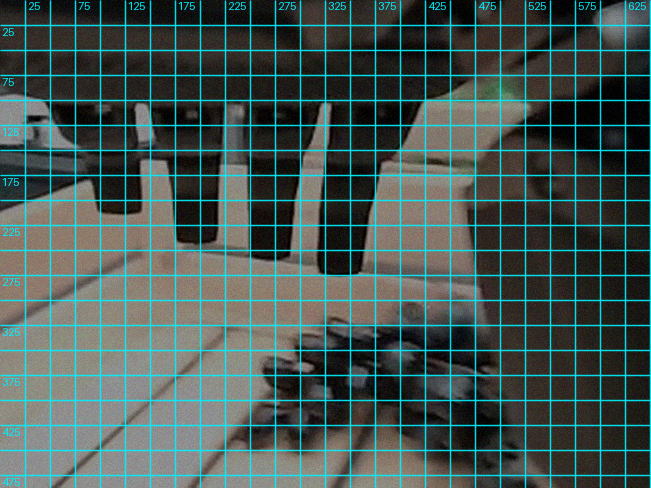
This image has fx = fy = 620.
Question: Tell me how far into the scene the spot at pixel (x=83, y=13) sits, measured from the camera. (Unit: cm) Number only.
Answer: 5.9

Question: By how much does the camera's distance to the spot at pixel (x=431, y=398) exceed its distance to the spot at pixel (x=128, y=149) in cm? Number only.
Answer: 19.9

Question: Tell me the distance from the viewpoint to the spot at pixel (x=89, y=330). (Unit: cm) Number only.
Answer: 38.8

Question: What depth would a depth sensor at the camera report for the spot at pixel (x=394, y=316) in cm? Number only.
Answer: 37.4

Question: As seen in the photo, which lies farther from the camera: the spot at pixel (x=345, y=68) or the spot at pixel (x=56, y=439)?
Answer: spot at pixel (x=56, y=439)

